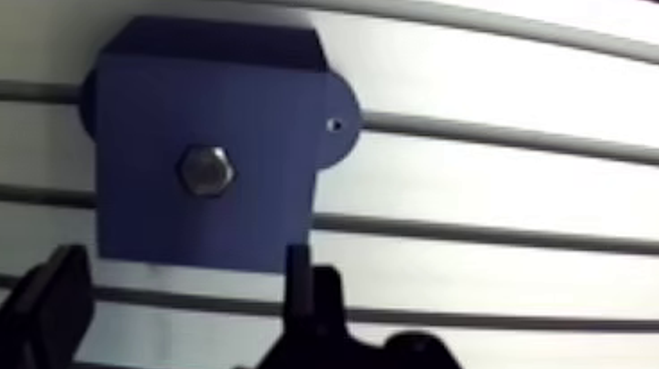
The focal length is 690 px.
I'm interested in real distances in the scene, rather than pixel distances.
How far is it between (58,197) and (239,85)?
0.459ft

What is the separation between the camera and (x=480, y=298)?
0.338m

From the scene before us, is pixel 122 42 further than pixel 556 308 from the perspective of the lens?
No

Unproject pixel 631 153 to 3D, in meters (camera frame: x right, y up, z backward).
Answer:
(0.150, 0.016, -0.318)

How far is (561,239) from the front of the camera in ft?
1.095

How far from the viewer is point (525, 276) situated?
1.099 feet

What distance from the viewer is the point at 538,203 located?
0.318 metres

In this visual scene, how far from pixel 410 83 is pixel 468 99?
2.7 cm

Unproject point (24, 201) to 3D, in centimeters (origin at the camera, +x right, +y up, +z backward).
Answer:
(-14.4, -0.8, -30.2)

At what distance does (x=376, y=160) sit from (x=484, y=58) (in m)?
0.065

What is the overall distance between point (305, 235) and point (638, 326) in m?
0.233

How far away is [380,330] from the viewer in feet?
1.120

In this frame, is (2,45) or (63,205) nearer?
(2,45)

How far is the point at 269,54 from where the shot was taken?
0.228m

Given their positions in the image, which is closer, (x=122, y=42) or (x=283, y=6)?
(x=122, y=42)

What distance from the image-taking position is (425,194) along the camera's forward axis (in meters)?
0.312

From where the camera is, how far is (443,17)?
28.6cm

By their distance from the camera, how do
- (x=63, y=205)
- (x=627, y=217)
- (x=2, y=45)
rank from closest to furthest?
(x=2, y=45) → (x=63, y=205) → (x=627, y=217)

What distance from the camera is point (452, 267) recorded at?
1.080 ft

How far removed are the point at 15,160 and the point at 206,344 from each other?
0.132 meters

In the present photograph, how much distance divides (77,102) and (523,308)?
0.790 ft

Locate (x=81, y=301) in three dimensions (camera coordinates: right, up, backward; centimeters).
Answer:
(-6.1, -2.9, -16.0)

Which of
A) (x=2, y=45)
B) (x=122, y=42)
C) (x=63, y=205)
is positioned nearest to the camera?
(x=122, y=42)
